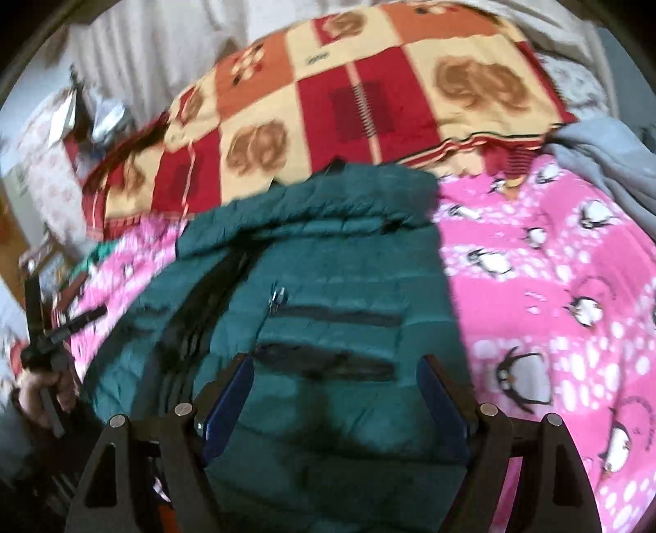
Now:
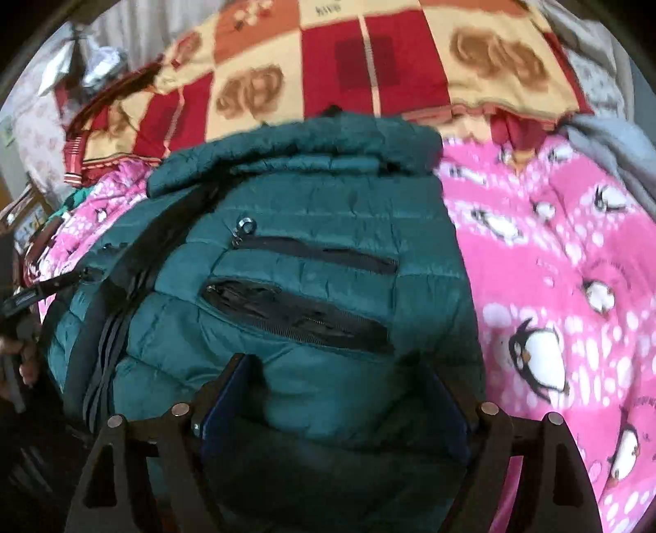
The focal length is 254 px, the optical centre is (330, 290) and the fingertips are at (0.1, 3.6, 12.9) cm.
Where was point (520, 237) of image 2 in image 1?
[511, 270]
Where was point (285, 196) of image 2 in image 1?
[308, 265]
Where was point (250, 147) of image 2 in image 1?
[270, 216]
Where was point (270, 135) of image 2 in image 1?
[286, 205]
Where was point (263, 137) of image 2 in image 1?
[280, 206]
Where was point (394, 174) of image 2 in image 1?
[397, 230]
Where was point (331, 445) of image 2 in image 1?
[344, 457]
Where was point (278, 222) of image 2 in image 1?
[305, 291]
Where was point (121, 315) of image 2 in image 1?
[180, 373]
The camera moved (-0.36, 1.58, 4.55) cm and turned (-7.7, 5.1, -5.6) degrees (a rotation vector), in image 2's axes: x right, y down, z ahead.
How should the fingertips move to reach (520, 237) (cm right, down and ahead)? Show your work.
Match in image 1: (511, 270)
Lens distortion: too large to triangulate
Depth by eye ≈ 18.2 cm
Right of the camera ≈ 17.5 cm
Down from the camera ≈ -4.9 cm
From the fingertips = (right, down, depth) - fingertips = (17.5, -4.9, 18.2) - (0.1, 3.6, 12.9) = (17.4, -8.5, 5.3) cm
Would the fingertips close on that exact spot? no
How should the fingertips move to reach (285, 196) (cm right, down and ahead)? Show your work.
Match in image 1: (308, 265)
Lens distortion: too large to triangulate
Depth by eye ≈ 20.4 cm
Right of the camera ≈ -3.9 cm
Down from the camera ≈ -8.0 cm
From the fingertips = (right, down, depth) - fingertips = (-3.9, -8.0, 20.4) - (0.1, 3.6, 12.9) = (-4.0, -11.6, 7.5) cm
Would the fingertips close on that exact spot? no
